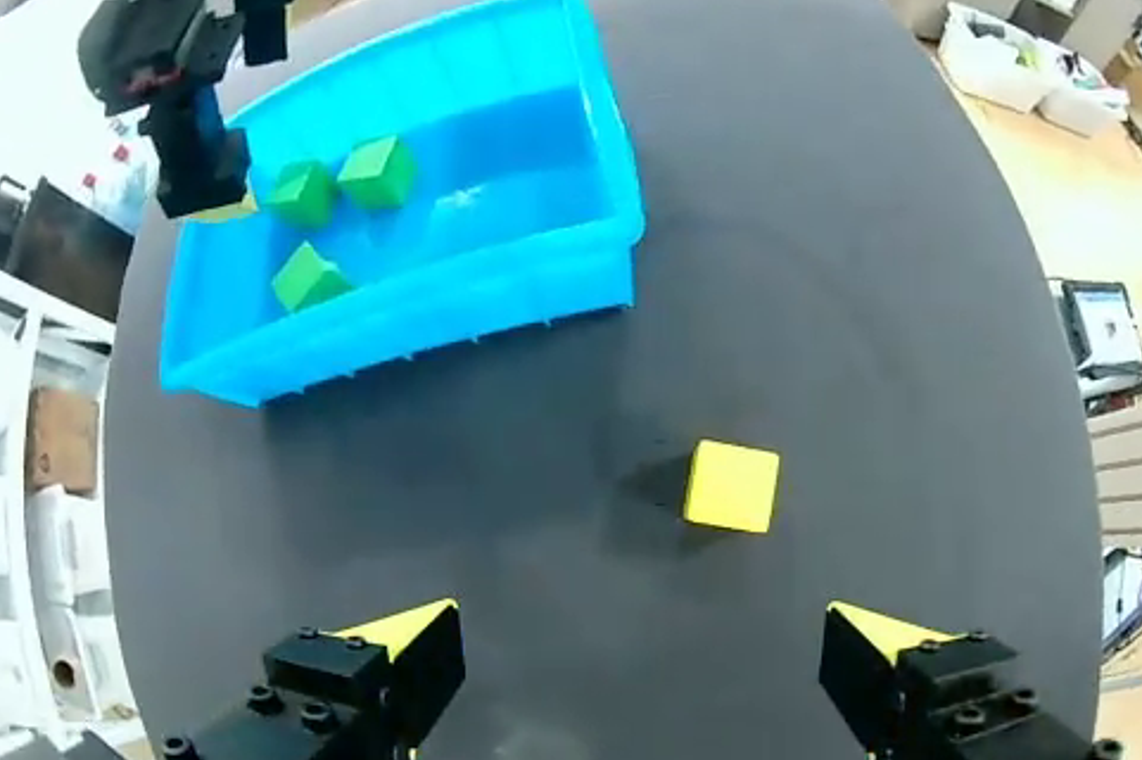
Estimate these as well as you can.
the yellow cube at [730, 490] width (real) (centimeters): 3.2
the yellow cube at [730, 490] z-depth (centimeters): 17.8
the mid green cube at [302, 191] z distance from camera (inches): 8.0
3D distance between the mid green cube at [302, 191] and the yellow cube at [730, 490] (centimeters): 26.4
